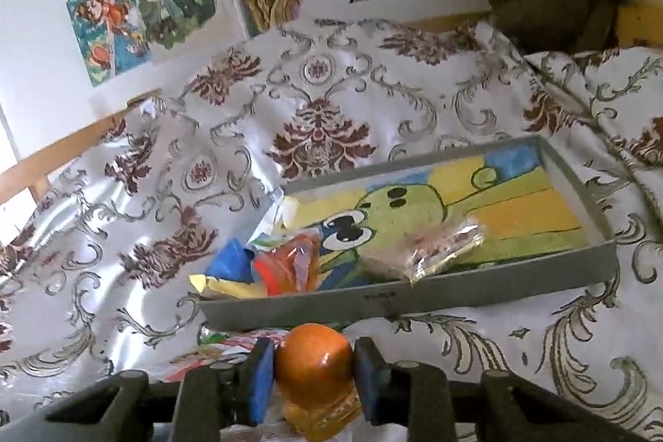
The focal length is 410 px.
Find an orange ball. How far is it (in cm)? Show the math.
Pixel: (312, 362)
Edge pixels: (313, 323), (313, 408)
Size in the image = 408 - 323 = 85 px
Actual size ≈ 2.8 cm
Depth = focal length · actual size / size in the image = 410 · 2.8 / 85 = 13.5 cm
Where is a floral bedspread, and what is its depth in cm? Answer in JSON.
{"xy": [90, 294], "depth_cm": 41.0}
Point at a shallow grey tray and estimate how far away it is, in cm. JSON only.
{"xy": [590, 264], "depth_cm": 24.2}
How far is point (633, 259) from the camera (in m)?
0.250
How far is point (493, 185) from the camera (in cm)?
42.2
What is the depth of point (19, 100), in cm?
116.2
